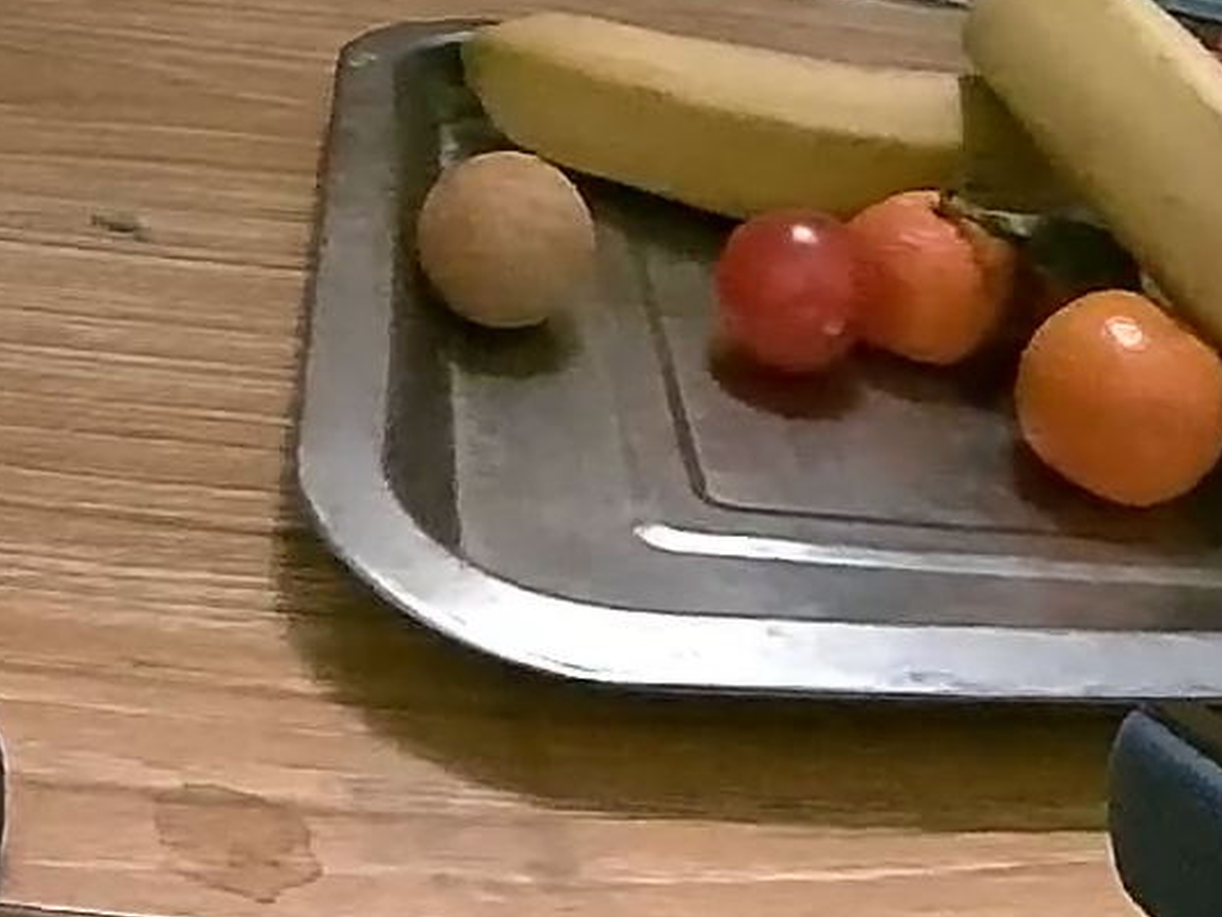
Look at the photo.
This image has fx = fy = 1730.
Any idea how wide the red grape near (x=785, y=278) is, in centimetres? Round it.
roughly 2 centimetres
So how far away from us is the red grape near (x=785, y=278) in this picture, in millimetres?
About 255 millimetres.
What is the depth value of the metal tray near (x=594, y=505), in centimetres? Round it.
About 22 centimetres from the camera.
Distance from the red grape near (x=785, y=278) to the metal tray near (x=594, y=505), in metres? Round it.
I'd say 0.05 metres.
